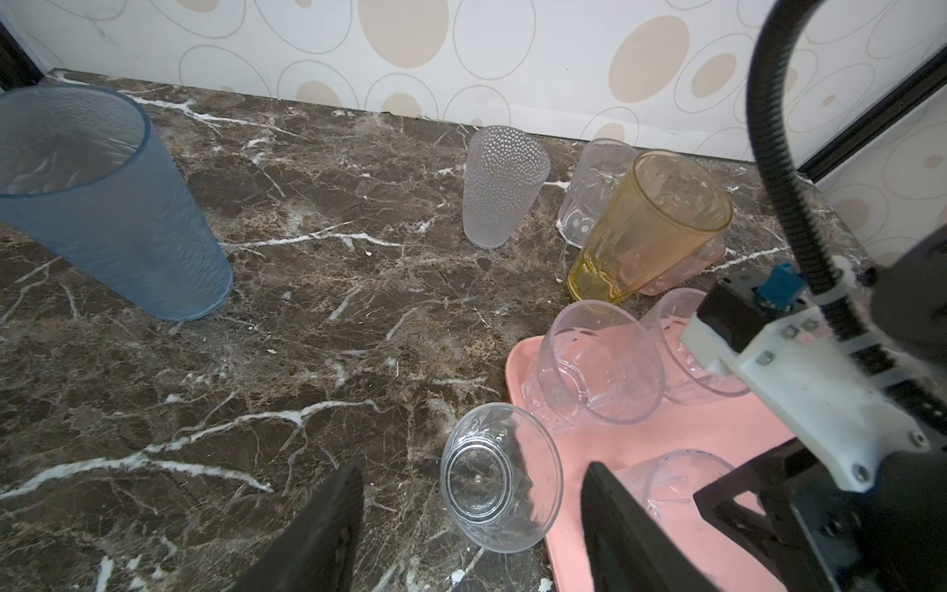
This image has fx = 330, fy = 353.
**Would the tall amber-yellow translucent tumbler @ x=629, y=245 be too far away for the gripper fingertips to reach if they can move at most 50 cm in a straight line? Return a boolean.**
False

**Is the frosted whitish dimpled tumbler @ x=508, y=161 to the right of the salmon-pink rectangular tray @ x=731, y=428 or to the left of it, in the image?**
Left

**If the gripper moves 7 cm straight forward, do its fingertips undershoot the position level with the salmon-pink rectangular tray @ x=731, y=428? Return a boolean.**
True

